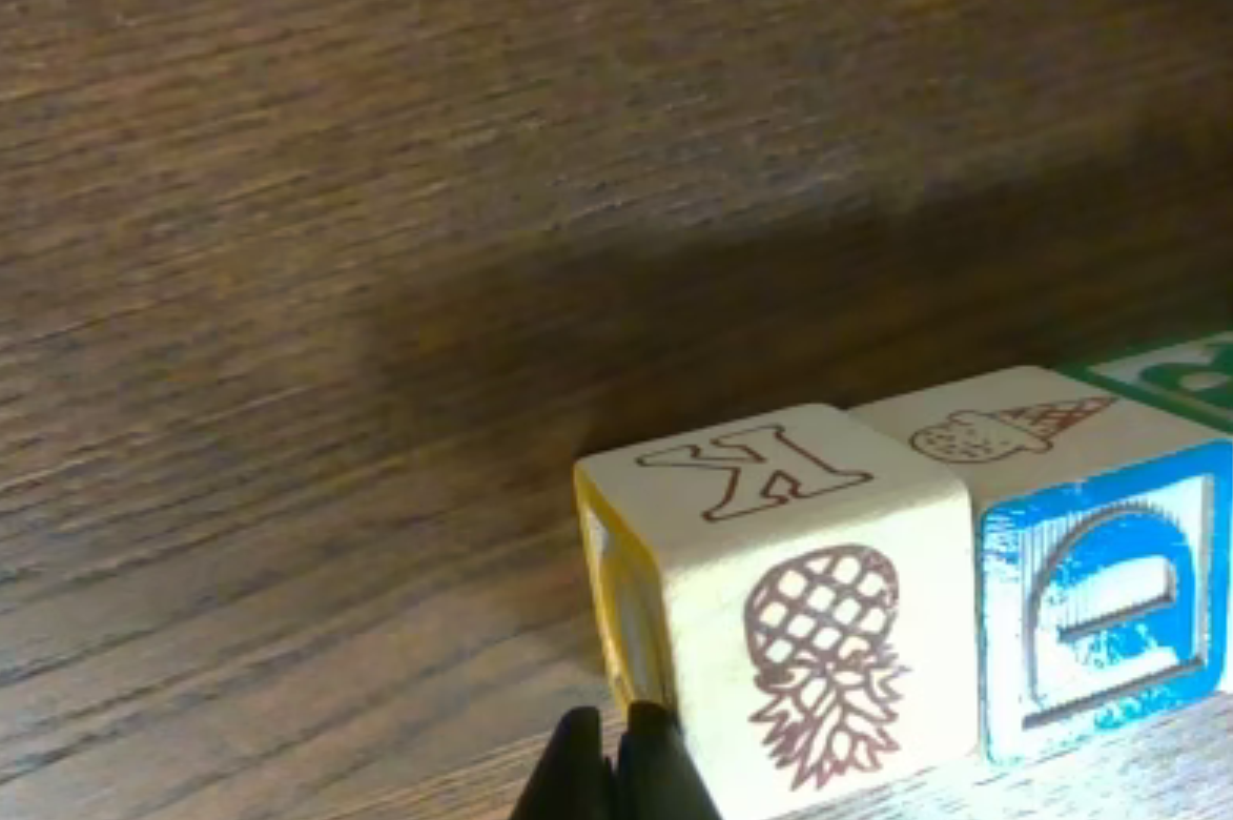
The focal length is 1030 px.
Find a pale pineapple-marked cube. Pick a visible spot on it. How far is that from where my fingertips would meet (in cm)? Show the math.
Where the fingertips would meet: pixel (613, 759), depth ~ 9.5 cm
Pale pineapple-marked cube: pixel (780, 531), depth ~ 9.0 cm
Ahead = object depth - fingertip depth = 9.0 - 9.5 = -0.5 cm
Right of the fingertips ~ 1.5 cm
Down from the fingertips ~ -2.2 cm
Distance = sqrt(ahead**2 + right**2 + down**2) = sqrt((-0.5)**2 + 1.5**2 + (-2.2)**2) = 2.7 cm
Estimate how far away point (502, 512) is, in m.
0.113
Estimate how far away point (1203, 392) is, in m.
0.113
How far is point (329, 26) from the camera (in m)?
0.095
